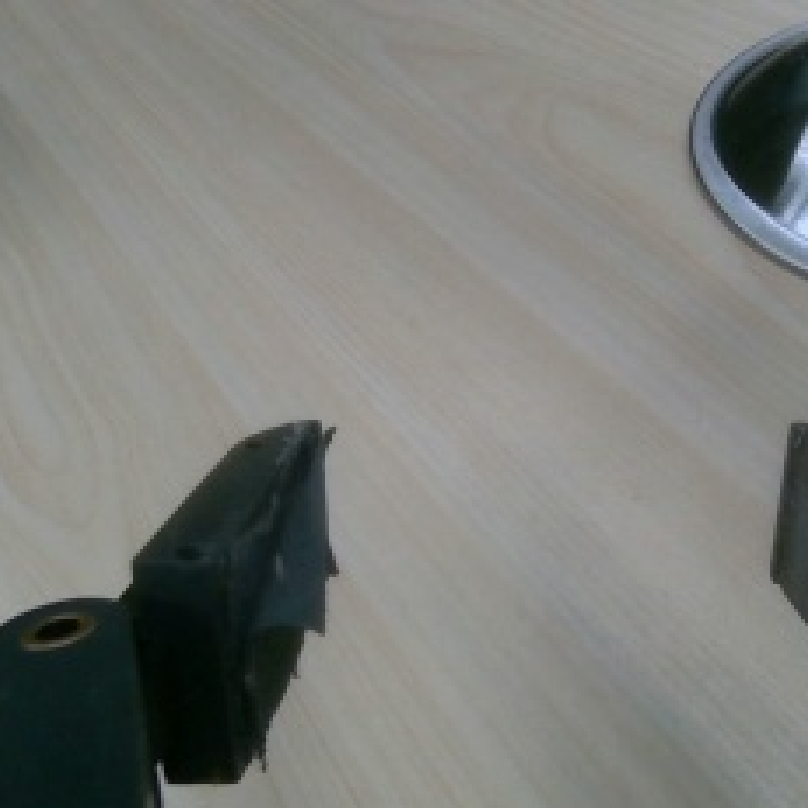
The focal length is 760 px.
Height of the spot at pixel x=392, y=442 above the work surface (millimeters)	0
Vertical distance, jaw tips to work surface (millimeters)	61
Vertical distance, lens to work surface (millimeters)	158
